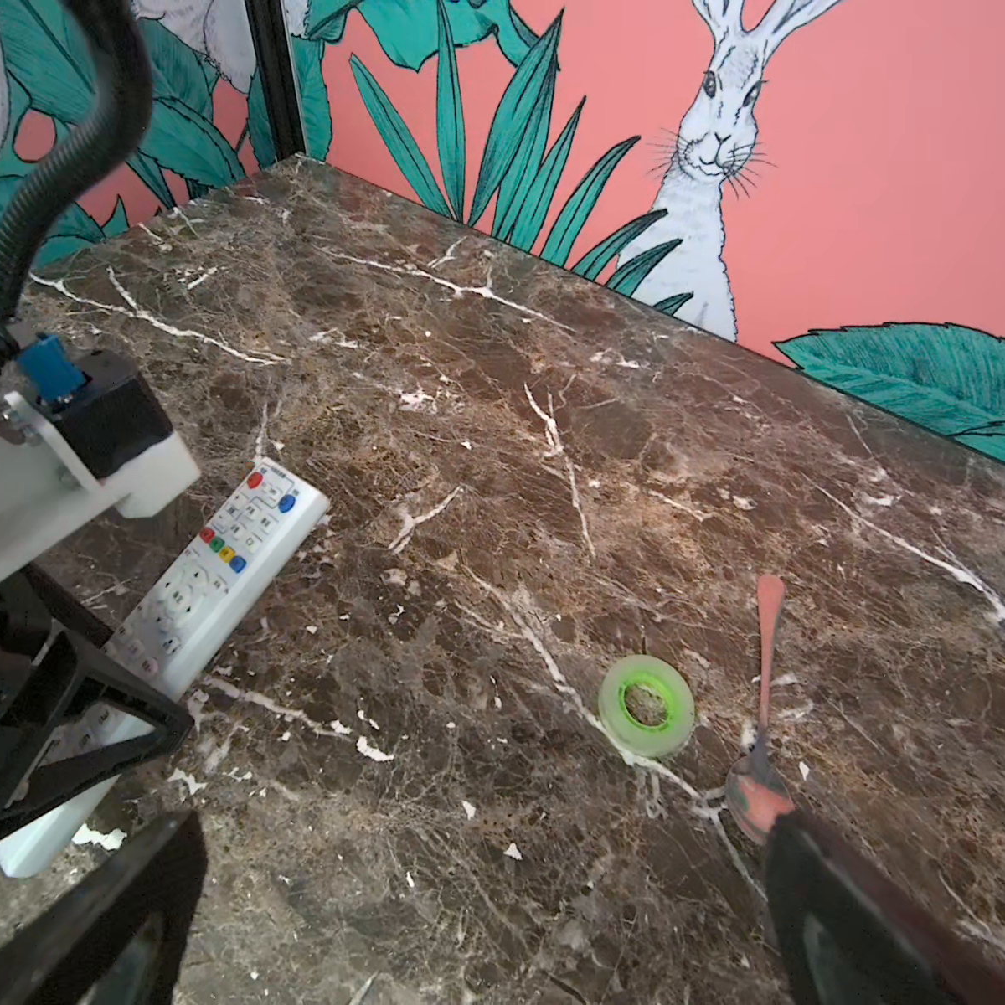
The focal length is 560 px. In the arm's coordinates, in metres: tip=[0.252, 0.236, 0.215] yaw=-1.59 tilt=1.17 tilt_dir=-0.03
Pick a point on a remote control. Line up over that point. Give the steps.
Remote control: at (241, 559)
Going straight down, the gripper lands at: (452, 961)
Offset right in the image ≈ -0.098 m
Offset up in the image ≈ 0.127 m
Image right, in the arm's axes = (cos(yaw), sin(yaw)) = (cos(-1.59), sin(-1.59)) = (-0.019, -1.000)
Image up, in the arm's axes = (-sin(yaw), cos(yaw)) = (1.000, -0.019)
Move = offset right × image right + offset up × image up = -0.098 × (-0.019, -1.000) + 0.127 × (1.000, -0.019) = (0.129, 0.096) m
Target = tip + move = (0.252, 0.236) + (0.129, 0.096) = (0.381, 0.332) m
Distance to move = √(0.129² + 0.096²) = 0.161 m
Already lined up (within 0.02 m)? 0.161 ≥ 0.02, so no
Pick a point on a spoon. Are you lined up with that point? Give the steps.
Spoon: at (765, 697)
Going straight down, the gripper lands at: (452, 961)
Offset right in the image ≈ 0.176 m
Offset up in the image ≈ 0.114 m
Image right, in the arm's axes = (cos(yaw), sin(yaw)) = (cos(-1.59), sin(-1.59)) = (-0.019, -1.000)
Image up, in the arm's axes = (-sin(yaw), cos(yaw)) = (1.000, -0.019)
Move = offset right × image right + offset up × image up = 0.176 × (-0.019, -1.000) + 0.114 × (1.000, -0.019) = (0.111, -0.178) m
Target = tip + move = (0.252, 0.236) + (0.111, -0.178) = (0.363, 0.058) m
Distance to move = √(0.111² + (-0.178)²) = 0.210 m
Lined up (within 0.02 m)? 0.210 ≥ 0.02, so no
